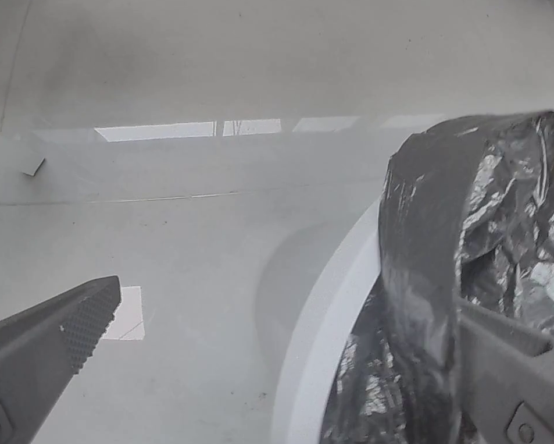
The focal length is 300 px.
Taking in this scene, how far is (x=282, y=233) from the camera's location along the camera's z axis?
349 mm

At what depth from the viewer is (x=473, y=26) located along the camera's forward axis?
45.4cm

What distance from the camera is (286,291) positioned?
0.35 metres

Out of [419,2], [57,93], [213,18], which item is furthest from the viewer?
[419,2]

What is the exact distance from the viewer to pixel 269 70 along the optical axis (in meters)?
0.35

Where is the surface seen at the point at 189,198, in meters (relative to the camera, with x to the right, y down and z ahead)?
(-0.097, -0.024, 0.327)

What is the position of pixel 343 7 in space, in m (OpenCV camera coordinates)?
(0.111, -0.325, 0.386)

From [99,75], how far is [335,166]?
32.0 centimetres

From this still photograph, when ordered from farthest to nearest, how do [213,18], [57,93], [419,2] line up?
[419,2]
[213,18]
[57,93]

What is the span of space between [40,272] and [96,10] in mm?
351

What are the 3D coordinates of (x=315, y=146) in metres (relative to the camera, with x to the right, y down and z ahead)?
(0.049, -0.091, 0.363)

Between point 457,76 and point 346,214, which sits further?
point 457,76

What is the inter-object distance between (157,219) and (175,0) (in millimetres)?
304

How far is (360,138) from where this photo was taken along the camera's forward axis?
0.38m

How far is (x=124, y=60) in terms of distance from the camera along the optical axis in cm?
31.2

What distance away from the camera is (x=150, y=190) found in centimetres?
31.8

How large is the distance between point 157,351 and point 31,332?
289 mm

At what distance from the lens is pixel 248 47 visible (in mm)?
349

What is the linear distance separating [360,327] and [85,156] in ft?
1.09

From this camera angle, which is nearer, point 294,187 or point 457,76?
point 294,187

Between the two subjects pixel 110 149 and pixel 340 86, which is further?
pixel 340 86

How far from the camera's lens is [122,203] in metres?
0.31

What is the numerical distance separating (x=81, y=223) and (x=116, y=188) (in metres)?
0.06
